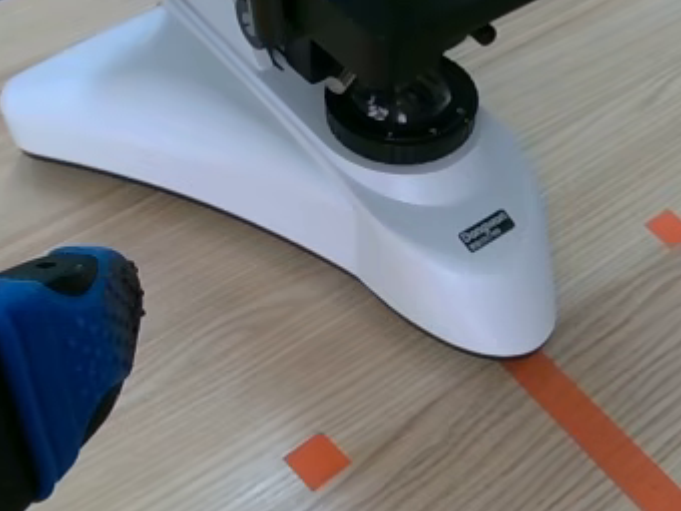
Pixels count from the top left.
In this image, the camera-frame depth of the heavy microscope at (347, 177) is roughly 0.327 m.
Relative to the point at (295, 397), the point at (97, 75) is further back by 0.051 m.
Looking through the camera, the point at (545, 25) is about 0.505 m away.
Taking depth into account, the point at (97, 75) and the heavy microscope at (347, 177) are 0.145 m apart.
